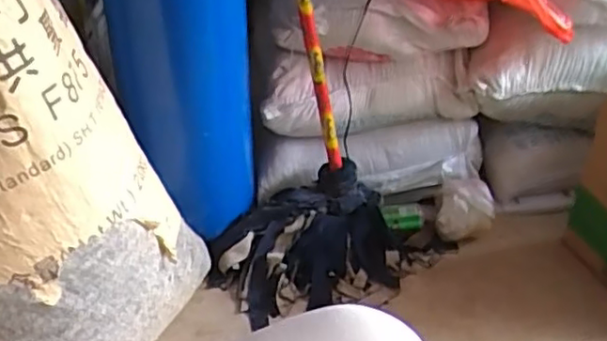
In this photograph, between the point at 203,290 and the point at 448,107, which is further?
the point at 448,107

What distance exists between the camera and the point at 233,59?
4.365ft

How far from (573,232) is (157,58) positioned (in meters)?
0.871

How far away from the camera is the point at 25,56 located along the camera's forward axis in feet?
2.281

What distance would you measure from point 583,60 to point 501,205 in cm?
33.3

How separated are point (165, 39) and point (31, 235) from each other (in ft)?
1.905

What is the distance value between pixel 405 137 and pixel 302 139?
0.202 metres

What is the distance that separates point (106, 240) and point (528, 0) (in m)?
0.703

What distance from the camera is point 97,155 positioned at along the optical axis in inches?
31.33

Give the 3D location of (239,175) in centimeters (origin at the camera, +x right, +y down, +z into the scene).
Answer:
(-14.1, 1.0, 143.7)

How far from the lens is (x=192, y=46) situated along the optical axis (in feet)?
4.289

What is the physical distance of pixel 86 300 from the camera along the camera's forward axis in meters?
0.825

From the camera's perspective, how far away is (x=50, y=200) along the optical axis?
75.2 cm

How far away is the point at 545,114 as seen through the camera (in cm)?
127.4

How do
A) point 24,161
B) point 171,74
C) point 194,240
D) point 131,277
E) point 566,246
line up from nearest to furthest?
point 24,161 < point 131,277 < point 194,240 < point 566,246 < point 171,74

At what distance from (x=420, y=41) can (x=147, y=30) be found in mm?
517

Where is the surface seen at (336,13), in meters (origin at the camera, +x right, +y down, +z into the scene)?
(0.058, -0.272, 1.132)

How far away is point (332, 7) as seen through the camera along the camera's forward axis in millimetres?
1124

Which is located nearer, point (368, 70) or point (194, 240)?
point (194, 240)

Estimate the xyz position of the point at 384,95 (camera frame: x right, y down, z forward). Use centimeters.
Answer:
(15.5, -14.3, 123.6)

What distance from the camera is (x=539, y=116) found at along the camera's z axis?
128.2 cm

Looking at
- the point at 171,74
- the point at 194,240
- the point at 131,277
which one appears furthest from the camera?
the point at 171,74
